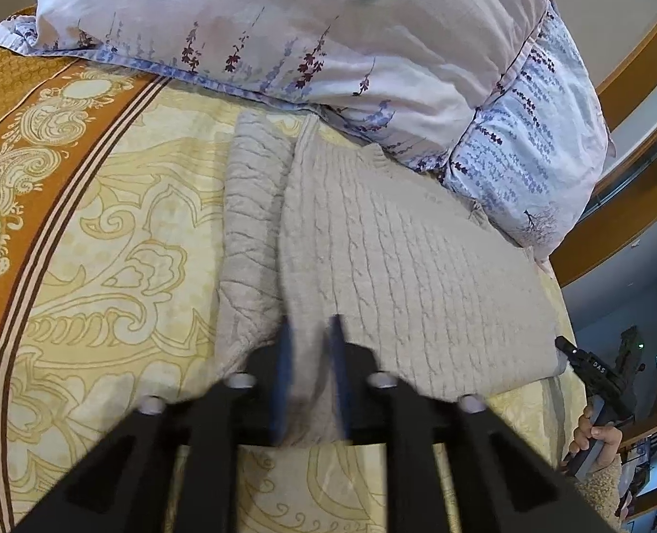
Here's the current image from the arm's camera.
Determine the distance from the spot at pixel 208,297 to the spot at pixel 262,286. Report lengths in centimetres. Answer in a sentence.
distance from the spot at pixel 208,297 to the spot at pixel 262,286 is roughly 2.7 cm
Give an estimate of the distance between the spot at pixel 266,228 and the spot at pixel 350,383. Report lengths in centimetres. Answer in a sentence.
The vector from the spot at pixel 266,228 to the spot at pixel 350,383 has a length of 9.8 cm.
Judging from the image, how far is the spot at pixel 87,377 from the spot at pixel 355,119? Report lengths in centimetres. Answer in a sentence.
From the spot at pixel 87,377 to the spot at pixel 355,119 it is 30.2 cm.
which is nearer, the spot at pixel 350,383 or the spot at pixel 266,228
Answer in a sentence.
Comparing the spot at pixel 350,383 and the spot at pixel 266,228, the smaller distance from the camera belongs to the spot at pixel 350,383.
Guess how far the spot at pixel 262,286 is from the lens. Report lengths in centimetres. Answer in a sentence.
The camera sees the spot at pixel 262,286 at a depth of 13.9 cm.
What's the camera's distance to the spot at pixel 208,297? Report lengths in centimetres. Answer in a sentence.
The camera sees the spot at pixel 208,297 at a depth of 13.4 cm.
